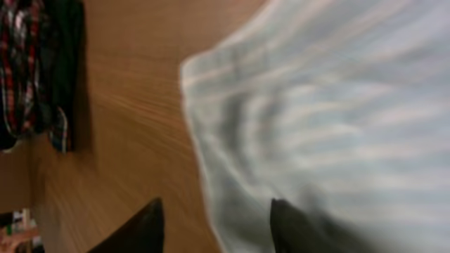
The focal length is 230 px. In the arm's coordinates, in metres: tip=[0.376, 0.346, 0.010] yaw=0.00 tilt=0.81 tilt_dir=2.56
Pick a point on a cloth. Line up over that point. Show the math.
Cloth: pixel (316, 93)
Where the gripper would land: (250, 197)
Gap right in the picture ≈ 0.032 m
Gap up in the picture ≈ 0.047 m
Picture right, in the arm's axes = (cos(yaw), sin(yaw)) = (cos(0.00), sin(0.00)) = (1.000, 0.000)
Picture up, in the arm's axes = (-sin(yaw), cos(yaw)) = (0.000, 1.000)
Move = gap right * picture right + gap up * picture up = 0.032 * (1.000, 0.000) + 0.047 * (0.000, 1.000) = (0.032, 0.047) m
New position = tip + move = (0.376, 0.346) + (0.032, 0.047) = (0.408, 0.393) m
Distance to move = sqrt(0.032^2 + 0.047^2) = 0.057 m
Lined up already (within 0.02 m)? 0.057 >= 0.02, so no
